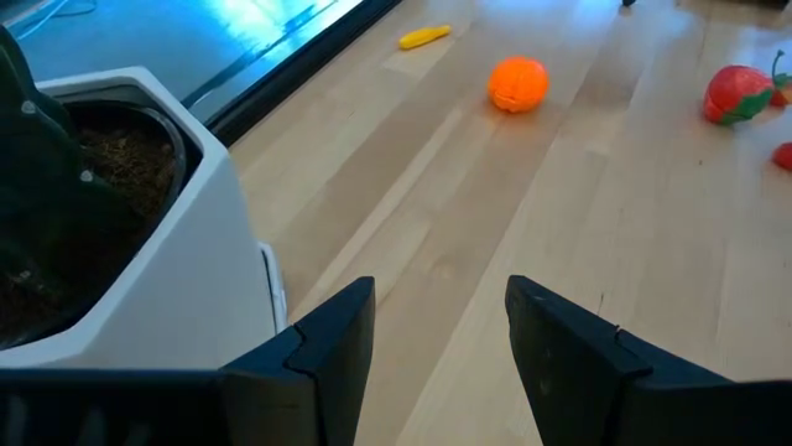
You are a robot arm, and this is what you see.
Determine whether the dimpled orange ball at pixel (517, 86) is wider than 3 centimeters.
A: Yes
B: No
A
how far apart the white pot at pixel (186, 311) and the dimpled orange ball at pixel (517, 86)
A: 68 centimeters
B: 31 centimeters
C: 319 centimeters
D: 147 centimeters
B
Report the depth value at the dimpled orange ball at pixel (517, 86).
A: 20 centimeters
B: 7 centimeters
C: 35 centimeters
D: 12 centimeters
C
